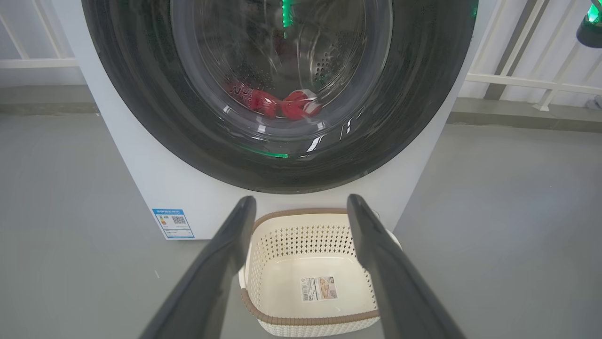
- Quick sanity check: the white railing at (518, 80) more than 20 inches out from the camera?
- yep
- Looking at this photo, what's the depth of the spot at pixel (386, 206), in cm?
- roughly 53.7 centimetres
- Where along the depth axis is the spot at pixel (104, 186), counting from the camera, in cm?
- roughly 75.4 centimetres
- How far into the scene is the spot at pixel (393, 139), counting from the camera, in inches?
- roughly 14.3 inches
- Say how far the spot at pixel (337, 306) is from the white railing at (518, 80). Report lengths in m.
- roughly 1.607 metres
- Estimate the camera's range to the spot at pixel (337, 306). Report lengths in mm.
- roughly 494 millimetres
